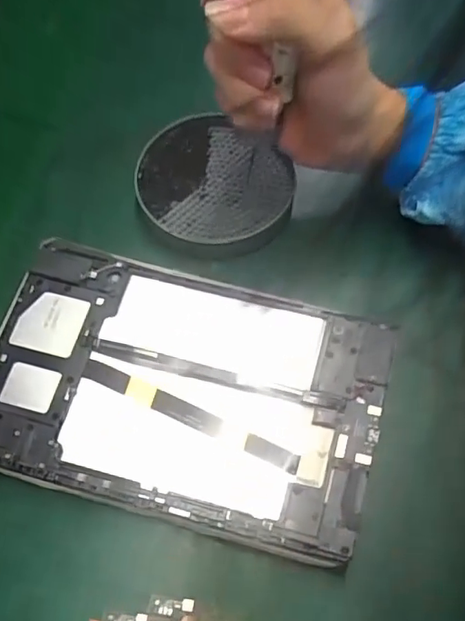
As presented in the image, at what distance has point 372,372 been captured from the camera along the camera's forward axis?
1.066ft

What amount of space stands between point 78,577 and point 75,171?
12.43 inches

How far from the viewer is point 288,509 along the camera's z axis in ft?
0.948

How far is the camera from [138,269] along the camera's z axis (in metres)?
0.368

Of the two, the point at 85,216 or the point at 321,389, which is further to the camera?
the point at 85,216

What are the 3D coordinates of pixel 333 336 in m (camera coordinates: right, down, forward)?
(0.062, 0.020, 0.338)

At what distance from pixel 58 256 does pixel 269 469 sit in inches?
7.86

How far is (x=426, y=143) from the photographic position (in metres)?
0.376

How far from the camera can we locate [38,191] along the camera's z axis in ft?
1.539

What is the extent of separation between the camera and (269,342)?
339 mm

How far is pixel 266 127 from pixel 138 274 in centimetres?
11.6

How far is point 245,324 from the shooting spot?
34.6 cm

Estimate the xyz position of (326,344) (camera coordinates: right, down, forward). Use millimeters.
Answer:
(57, 24, 334)

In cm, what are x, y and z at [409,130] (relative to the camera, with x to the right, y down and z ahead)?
(10.9, -10.5, 37.0)

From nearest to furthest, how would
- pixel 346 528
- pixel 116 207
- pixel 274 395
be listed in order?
pixel 346 528 → pixel 274 395 → pixel 116 207

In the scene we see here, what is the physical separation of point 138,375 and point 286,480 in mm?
111

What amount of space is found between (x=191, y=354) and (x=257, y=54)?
15.9 cm

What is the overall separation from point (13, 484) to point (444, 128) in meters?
0.334

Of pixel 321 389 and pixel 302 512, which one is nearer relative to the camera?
pixel 302 512

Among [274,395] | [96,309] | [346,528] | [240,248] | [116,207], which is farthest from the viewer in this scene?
[116,207]

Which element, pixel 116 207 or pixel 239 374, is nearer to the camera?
pixel 239 374

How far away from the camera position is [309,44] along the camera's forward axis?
1.006ft

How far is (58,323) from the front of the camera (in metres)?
0.348
